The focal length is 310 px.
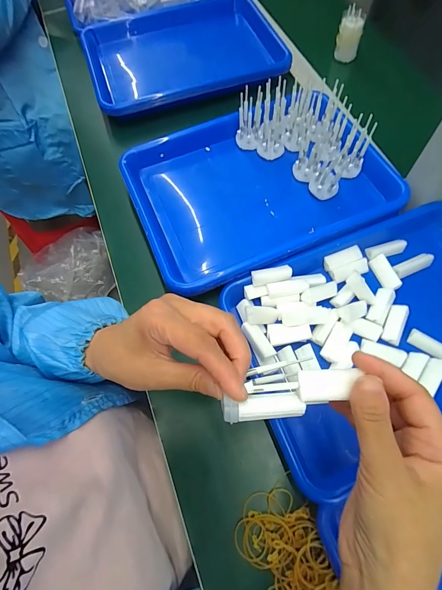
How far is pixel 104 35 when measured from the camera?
0.621 m

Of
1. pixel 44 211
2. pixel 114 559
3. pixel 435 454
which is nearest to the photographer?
pixel 435 454

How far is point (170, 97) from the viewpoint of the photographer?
1.708 ft

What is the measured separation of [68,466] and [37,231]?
3.909ft

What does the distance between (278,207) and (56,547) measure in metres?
0.405

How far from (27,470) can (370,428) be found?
0.719ft

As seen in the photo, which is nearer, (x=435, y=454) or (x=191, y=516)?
(x=435, y=454)

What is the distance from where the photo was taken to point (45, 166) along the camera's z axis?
860 mm

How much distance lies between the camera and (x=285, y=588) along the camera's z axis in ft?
0.837

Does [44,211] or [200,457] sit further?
[44,211]

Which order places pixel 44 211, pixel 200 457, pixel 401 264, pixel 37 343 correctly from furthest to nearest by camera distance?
pixel 44 211
pixel 401 264
pixel 200 457
pixel 37 343

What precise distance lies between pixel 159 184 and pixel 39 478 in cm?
40.2

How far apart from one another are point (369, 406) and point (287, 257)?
222mm

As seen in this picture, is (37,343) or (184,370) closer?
(184,370)

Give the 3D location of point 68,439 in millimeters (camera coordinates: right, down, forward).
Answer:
(-114, 108, 227)

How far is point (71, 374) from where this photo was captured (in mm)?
263

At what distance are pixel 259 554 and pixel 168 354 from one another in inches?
8.43

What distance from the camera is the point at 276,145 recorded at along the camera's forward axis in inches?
17.51

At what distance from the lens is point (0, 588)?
5.96 inches

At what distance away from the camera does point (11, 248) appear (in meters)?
1.358

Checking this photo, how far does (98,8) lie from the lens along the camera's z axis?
66.1 cm

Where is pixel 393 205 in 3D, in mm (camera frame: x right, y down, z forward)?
(217, -111, 381)

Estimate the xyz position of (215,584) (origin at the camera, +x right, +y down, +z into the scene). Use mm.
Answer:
(-4, 262, 261)
